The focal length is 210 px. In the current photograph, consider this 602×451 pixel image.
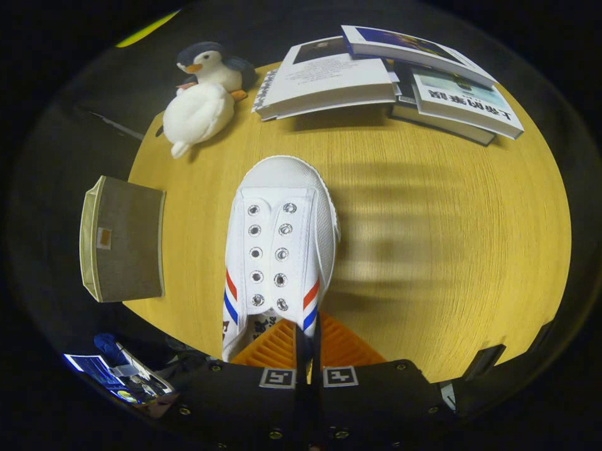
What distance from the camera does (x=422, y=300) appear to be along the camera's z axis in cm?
20.1

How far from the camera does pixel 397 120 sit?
0.252 meters

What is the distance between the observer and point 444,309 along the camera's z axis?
0.186m

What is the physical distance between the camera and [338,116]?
28.9 centimetres

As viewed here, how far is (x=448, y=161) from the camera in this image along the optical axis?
0.712 feet

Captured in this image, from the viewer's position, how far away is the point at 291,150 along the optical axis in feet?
1.006

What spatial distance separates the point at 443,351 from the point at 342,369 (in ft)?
0.767

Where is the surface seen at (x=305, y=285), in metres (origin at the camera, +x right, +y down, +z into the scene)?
(0.003, 0.041, 0.117)

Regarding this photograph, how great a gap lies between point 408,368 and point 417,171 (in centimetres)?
25.6

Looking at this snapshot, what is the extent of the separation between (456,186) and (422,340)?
0.233m

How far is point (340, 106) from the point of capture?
21.2 cm

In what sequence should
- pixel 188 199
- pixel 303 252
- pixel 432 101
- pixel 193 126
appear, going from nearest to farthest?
pixel 303 252
pixel 432 101
pixel 193 126
pixel 188 199

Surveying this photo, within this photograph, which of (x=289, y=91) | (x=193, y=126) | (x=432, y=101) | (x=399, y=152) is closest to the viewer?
(x=432, y=101)

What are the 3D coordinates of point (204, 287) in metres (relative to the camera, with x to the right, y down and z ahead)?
(-0.174, 0.125, 0.322)

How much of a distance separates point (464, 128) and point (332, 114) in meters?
0.213

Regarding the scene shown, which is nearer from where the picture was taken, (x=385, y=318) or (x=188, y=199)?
(x=385, y=318)

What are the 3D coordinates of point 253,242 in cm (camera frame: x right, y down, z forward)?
(-3.1, 1.2, 13.0)

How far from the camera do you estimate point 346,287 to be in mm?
238

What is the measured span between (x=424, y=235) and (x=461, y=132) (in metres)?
0.195

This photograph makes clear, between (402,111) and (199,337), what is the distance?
571mm

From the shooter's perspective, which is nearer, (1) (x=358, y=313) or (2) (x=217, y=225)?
(1) (x=358, y=313)

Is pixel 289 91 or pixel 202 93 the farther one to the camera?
pixel 202 93

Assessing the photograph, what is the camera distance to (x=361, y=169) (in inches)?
10.27
